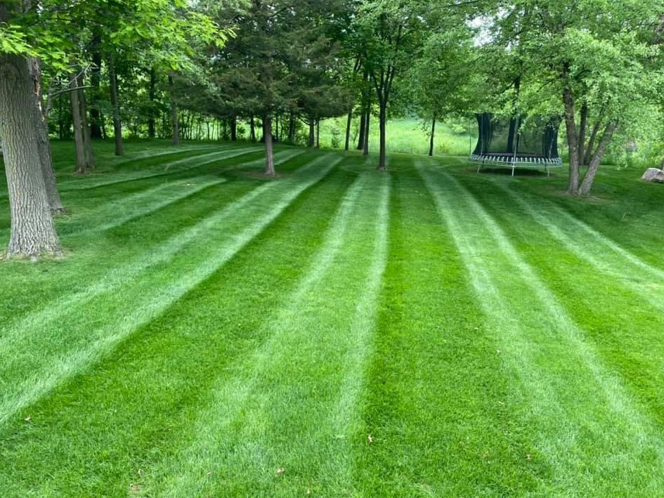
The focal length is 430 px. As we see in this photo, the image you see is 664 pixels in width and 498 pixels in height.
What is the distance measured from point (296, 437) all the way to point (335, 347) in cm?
121

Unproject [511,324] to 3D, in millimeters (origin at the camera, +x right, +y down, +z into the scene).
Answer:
(1872, 793, 4547)

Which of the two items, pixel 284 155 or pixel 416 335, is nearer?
pixel 416 335

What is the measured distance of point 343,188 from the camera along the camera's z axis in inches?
497

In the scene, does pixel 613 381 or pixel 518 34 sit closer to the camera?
pixel 613 381

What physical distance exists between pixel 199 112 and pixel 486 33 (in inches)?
342

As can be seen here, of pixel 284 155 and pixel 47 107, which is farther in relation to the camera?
pixel 284 155

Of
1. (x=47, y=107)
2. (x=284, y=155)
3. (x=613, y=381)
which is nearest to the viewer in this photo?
(x=613, y=381)

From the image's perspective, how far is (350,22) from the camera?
50.7ft

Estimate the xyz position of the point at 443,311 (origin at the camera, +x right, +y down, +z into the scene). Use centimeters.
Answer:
(123, 69, 480)

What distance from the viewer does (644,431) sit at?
3.00 m

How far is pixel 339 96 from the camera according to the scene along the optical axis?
12934mm

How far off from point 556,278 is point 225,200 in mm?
6939

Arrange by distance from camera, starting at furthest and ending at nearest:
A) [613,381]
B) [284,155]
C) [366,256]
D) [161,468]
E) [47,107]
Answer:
[284,155] > [47,107] > [366,256] > [613,381] > [161,468]

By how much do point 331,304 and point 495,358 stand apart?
1.79m

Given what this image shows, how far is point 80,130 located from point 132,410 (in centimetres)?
1174

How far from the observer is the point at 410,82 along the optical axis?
1263 centimetres

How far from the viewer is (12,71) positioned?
5.13m

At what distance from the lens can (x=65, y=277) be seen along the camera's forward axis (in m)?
5.00

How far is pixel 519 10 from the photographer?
38.7ft

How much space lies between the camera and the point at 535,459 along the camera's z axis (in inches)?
107

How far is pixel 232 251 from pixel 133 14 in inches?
126

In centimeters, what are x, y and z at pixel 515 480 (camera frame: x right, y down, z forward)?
(108, 136, 255)
